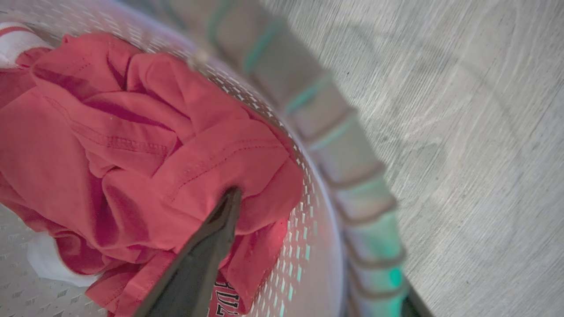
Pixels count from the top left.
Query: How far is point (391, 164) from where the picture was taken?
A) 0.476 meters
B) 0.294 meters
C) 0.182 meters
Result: C) 0.182 meters
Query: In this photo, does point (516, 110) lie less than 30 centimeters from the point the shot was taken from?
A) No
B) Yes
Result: B) Yes
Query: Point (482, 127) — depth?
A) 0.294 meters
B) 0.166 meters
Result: B) 0.166 meters
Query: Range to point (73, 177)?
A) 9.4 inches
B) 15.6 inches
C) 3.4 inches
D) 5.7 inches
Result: D) 5.7 inches
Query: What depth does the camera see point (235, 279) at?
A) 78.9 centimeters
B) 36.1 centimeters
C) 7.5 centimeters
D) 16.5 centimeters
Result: D) 16.5 centimeters
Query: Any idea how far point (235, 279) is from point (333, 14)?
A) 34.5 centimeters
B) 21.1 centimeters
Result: B) 21.1 centimeters
